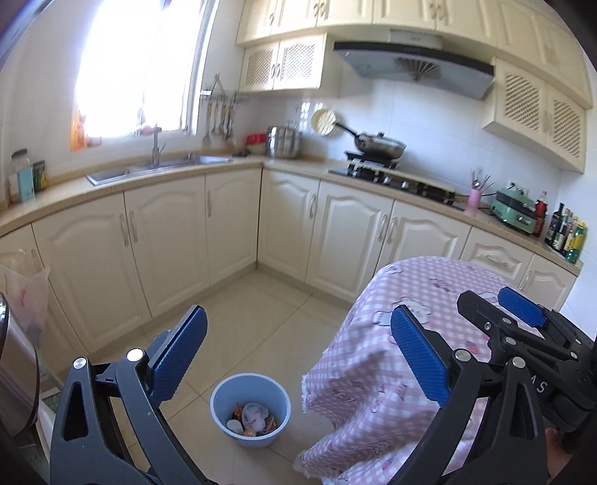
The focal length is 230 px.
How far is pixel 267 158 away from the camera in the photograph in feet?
5.130

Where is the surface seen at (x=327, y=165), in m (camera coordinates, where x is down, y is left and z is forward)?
(-0.522, -0.199, 1.498)

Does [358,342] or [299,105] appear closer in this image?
[358,342]

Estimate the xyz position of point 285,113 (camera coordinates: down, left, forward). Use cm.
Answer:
(-110.1, 10.9, 175.6)

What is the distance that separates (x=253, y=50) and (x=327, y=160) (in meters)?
1.159

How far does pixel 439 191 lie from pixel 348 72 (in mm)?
1118

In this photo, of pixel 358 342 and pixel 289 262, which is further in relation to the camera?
pixel 289 262

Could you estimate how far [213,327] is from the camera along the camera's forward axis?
1122mm

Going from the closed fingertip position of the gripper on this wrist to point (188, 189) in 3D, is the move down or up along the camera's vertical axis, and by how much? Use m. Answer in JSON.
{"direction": "up", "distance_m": 0.283}

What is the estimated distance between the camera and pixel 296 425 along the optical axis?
0.693 meters

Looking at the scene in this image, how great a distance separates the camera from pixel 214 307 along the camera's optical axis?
1.267m

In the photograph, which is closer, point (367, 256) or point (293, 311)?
point (367, 256)

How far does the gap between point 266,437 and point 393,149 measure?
56.04 inches

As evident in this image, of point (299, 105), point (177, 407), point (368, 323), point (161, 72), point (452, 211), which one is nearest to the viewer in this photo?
point (368, 323)

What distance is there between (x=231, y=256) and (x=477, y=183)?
5.372 ft

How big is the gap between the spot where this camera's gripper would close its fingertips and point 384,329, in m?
0.259

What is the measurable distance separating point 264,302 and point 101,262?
0.961 m

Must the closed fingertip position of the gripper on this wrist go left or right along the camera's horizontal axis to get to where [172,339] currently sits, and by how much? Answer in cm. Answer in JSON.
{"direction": "left", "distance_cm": 5.7}

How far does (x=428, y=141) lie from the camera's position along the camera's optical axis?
4.167 ft

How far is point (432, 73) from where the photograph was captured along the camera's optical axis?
0.898 m

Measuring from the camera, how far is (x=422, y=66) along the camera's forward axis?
2.837ft

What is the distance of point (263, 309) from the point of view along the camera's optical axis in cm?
131.9

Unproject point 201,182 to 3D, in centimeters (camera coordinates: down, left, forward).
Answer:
(-29.2, 46.6, 101.8)

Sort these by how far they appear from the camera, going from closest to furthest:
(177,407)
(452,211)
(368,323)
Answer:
(368,323) < (177,407) < (452,211)

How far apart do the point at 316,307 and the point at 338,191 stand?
710 millimetres

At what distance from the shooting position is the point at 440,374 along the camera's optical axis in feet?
0.220

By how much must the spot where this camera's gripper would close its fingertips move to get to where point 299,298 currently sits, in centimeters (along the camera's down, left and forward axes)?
(32.5, -0.7, 132.9)
